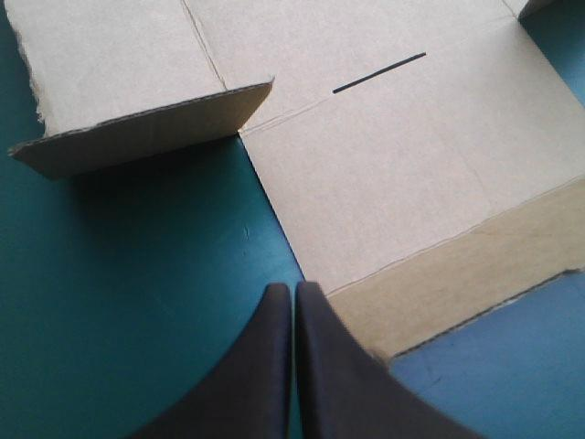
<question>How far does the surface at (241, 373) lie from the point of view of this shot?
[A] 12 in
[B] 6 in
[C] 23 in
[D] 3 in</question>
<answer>[D] 3 in</answer>
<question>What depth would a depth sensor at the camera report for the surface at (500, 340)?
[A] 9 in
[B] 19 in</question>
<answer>[A] 9 in</answer>
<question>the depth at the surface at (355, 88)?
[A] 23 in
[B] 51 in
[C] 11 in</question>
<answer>[C] 11 in</answer>
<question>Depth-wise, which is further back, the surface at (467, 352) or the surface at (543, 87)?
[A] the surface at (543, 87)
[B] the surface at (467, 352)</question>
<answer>[A] the surface at (543, 87)</answer>
